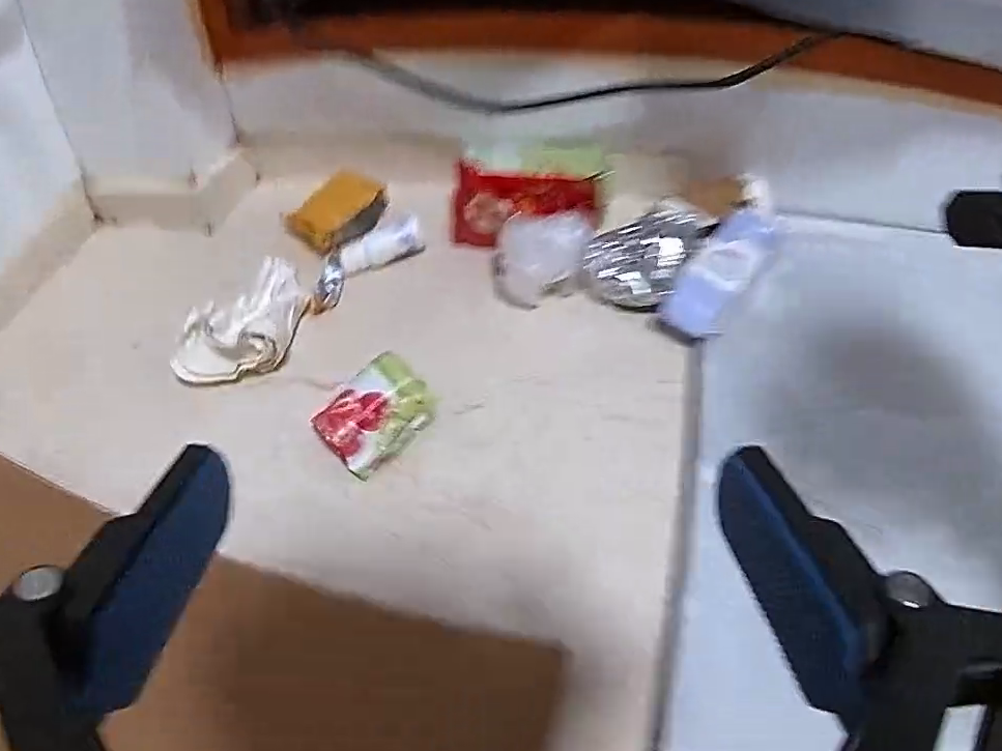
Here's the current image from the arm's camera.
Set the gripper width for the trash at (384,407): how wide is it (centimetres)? That'd be about 5.9 cm.
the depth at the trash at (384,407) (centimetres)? Close to 32.6 cm.
